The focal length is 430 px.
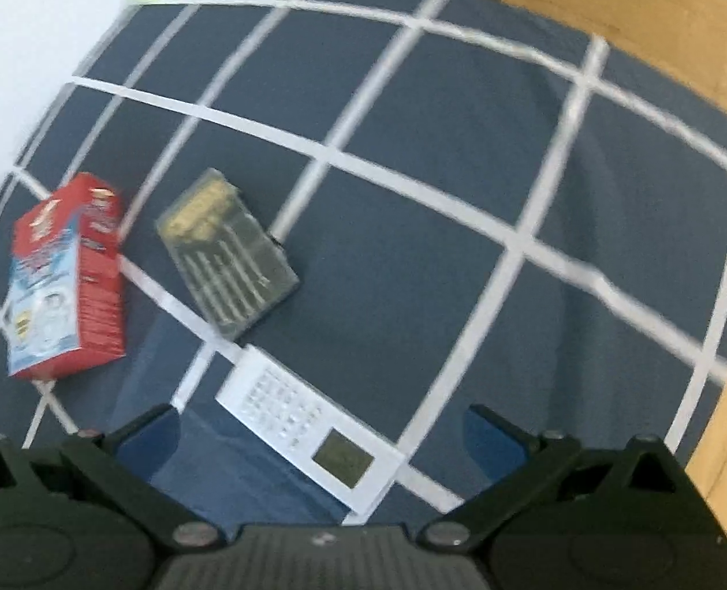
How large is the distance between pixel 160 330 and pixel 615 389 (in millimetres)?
321

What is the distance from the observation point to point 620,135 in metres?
0.254

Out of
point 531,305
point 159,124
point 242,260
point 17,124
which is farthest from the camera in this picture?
point 17,124

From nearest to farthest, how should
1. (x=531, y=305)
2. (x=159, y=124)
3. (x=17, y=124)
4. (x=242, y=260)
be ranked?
(x=531, y=305) → (x=242, y=260) → (x=159, y=124) → (x=17, y=124)

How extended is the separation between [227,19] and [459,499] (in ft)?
1.632

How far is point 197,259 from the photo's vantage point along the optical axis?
296 millimetres

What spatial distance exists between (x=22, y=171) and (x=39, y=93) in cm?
12.0

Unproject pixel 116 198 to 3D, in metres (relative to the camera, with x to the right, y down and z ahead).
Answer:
(-0.228, -0.093, 0.339)

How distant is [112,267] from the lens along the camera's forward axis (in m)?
0.315

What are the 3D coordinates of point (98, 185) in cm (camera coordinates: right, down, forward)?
(-23.5, -10.2, 31.7)

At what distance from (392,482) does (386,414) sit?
0.138ft

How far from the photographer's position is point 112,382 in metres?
0.299

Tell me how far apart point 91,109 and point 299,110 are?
301 mm

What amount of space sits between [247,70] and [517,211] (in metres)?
0.273

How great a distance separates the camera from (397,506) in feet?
0.760

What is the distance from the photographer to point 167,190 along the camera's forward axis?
33.1 centimetres

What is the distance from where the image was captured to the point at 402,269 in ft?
0.875

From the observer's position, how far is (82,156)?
38.2cm

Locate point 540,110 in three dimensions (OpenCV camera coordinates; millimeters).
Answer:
(133, -136, 272)

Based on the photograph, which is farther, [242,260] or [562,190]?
[242,260]

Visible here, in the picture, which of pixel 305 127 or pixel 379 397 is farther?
pixel 305 127

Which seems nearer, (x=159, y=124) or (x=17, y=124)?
(x=159, y=124)

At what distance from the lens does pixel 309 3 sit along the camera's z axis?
1.159ft
